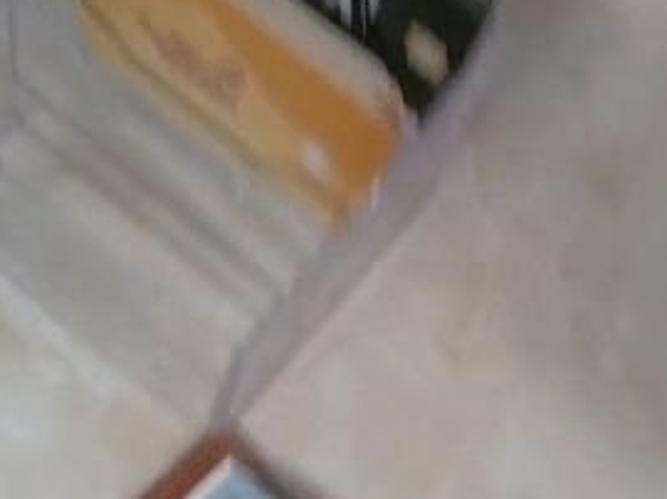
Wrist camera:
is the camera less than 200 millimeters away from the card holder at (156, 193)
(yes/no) no
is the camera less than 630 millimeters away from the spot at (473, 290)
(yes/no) yes
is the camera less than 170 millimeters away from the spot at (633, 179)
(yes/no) no
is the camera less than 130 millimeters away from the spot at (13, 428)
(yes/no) no
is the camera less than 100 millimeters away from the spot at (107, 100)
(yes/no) no
